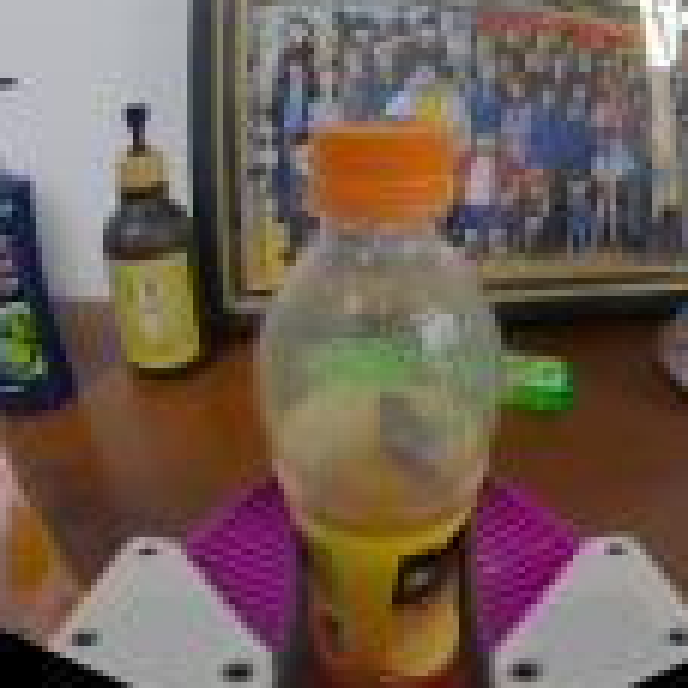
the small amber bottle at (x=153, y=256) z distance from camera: 35.1 cm.
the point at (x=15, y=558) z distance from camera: 15.5 cm.
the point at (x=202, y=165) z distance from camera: 40.2 cm.
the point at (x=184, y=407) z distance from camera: 38.1 cm.
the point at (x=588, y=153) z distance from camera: 42.0 cm.
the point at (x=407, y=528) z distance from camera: 10.3 cm.
